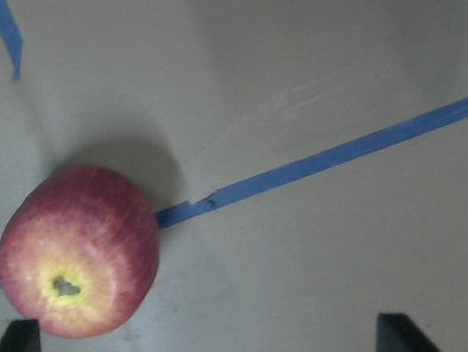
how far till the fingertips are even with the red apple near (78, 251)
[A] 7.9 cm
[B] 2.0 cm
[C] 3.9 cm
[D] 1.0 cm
[A] 7.9 cm
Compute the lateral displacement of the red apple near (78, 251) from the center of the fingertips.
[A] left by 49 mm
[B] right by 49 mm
[A] left by 49 mm
